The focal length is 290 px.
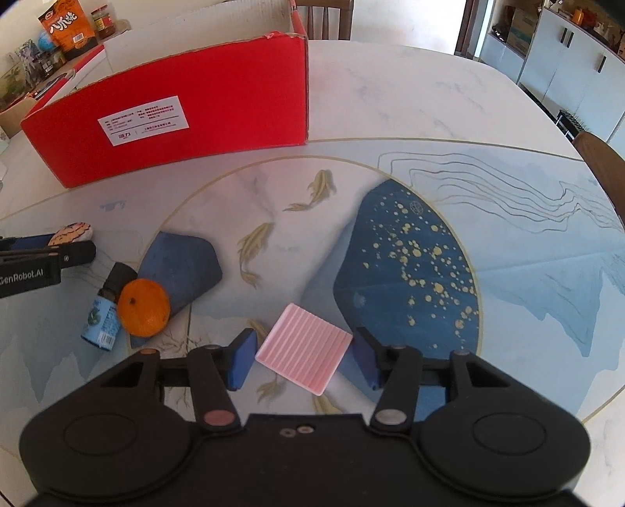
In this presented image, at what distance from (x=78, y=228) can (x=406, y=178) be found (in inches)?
11.24

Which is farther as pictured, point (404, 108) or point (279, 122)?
point (404, 108)

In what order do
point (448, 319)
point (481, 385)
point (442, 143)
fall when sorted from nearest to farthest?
point (481, 385) < point (448, 319) < point (442, 143)

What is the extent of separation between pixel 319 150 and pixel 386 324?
16.2 centimetres

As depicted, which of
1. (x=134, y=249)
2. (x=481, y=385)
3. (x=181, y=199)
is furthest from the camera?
(x=181, y=199)

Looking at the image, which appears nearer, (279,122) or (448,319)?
(448,319)

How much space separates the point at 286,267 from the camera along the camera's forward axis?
194 mm

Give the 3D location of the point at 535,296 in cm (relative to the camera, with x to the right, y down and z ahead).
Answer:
(18.1, 2.4, 17.6)

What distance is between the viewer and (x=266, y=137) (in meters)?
0.236

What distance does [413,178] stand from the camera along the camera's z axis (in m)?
0.230

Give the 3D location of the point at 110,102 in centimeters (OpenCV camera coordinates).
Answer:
(-15.8, -13.2, 16.8)

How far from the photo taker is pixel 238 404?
153 mm

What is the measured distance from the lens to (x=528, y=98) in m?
0.333

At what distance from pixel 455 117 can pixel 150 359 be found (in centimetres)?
36.4

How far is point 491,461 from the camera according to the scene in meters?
0.037

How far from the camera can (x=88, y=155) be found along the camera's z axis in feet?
0.693

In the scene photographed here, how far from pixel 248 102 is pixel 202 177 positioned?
78 mm

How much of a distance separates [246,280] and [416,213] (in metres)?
0.137

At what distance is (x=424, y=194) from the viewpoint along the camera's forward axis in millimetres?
221

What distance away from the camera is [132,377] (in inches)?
2.96

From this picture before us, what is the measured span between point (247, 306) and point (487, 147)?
0.960 ft

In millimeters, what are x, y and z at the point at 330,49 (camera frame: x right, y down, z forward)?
(39, -343, 366)

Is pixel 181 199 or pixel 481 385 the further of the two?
pixel 181 199
